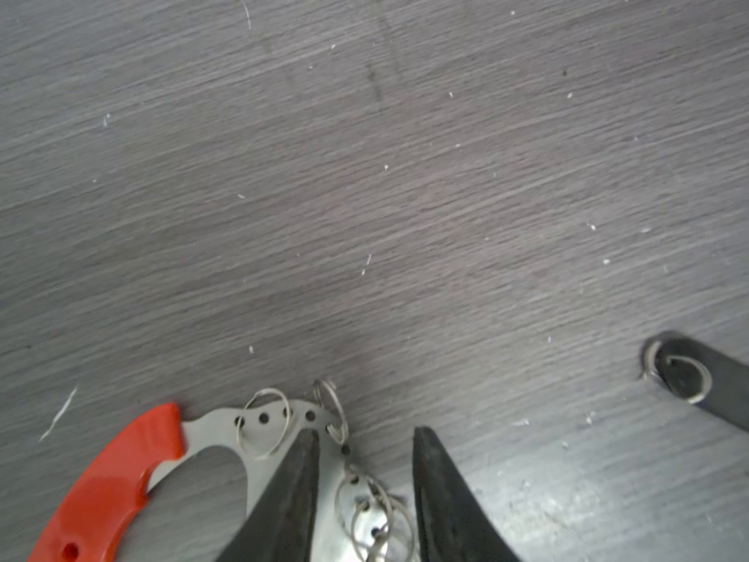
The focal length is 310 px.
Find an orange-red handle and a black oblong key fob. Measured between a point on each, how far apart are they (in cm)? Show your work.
Orange-red handle: at (106, 496), depth ≈ 12.0 cm
Black oblong key fob: at (706, 377), depth ≈ 12.3 cm
Gap in the image plane ≈ 23.7 cm
Depth gap = 12.3 − 12.0 = 0.3 cm
Straight-line distance = √(gap in the image plane² + depth gap²) = √(23.7² + 0.3²) = 23.7 cm
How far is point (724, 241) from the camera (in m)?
0.132
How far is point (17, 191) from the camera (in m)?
0.146
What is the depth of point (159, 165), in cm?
14.5
